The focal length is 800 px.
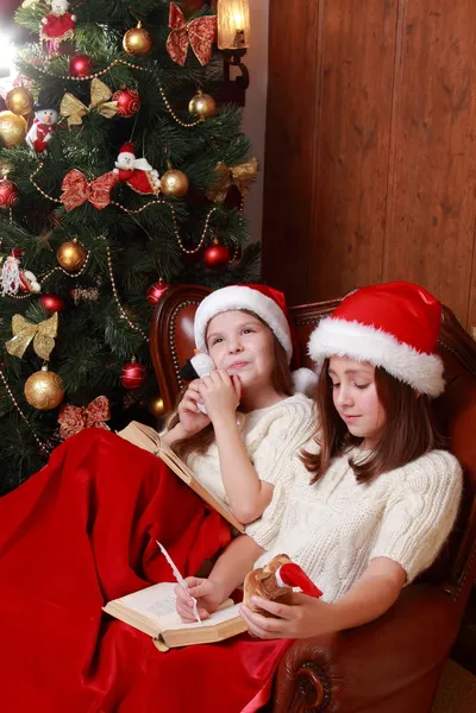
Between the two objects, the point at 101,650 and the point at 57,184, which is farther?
the point at 57,184

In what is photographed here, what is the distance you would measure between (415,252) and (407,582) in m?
1.43

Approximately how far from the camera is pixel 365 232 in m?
2.79

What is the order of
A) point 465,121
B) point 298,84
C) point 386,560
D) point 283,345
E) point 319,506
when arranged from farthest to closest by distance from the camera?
1. point 298,84
2. point 465,121
3. point 283,345
4. point 319,506
5. point 386,560

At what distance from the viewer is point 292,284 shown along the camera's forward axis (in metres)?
3.23

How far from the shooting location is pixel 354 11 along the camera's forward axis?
9.07ft

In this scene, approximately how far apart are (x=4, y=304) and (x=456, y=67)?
5.03ft

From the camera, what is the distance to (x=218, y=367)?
74.6 inches

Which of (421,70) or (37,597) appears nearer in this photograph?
(37,597)

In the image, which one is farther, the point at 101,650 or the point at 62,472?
the point at 62,472

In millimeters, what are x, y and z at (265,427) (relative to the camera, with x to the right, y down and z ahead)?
(64, 161, 1831)

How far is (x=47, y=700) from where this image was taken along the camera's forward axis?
52.8 inches

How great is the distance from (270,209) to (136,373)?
4.03 ft

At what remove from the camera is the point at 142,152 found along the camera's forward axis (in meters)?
2.39

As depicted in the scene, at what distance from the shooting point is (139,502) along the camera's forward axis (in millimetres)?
1712

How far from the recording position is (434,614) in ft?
4.55

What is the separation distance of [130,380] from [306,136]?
1276mm

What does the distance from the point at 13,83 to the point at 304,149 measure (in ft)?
3.80

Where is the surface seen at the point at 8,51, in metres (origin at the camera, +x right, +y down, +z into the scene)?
(-0.68, -0.91, 2.40)

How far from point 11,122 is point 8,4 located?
68 cm

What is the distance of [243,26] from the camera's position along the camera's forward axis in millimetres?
2650

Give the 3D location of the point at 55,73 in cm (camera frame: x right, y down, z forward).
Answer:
(-52, -81, 229)

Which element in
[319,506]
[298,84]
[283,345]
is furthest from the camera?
[298,84]
